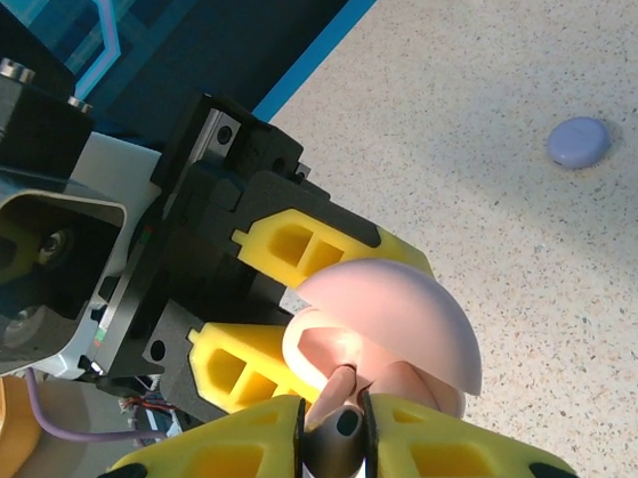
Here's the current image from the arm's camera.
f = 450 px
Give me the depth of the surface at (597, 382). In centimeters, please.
Approx. 32.2 centimetres

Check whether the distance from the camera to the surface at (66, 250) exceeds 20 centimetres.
No

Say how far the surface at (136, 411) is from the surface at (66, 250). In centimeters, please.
Approx. 53.2 centimetres

